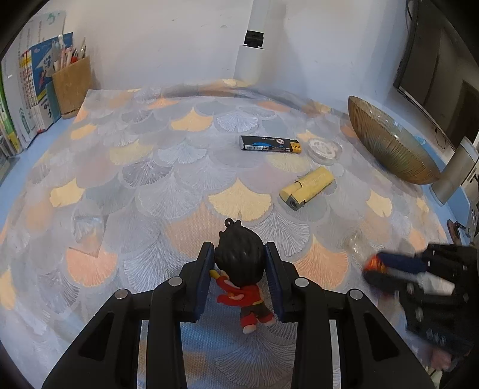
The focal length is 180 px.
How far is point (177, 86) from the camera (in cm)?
26.1
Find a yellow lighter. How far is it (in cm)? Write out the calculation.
Position in the image: (307, 188)
Endpoints: (300, 177), (314, 197)
Size in the image = sqrt((314 - 300)^2 + (197 - 177)^2) = 24 px
Real size: about 2.4 cm
Depth = focal length * real size / size in the image = 180 * 2.4 / 24 = 18.0 cm
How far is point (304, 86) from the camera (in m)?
0.356
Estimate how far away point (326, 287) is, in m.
0.120
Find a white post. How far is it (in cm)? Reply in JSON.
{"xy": [251, 57], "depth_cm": 23.9}
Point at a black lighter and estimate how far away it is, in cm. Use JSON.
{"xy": [269, 144], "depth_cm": 21.4}
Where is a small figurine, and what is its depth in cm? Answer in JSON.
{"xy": [241, 269], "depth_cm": 10.1}
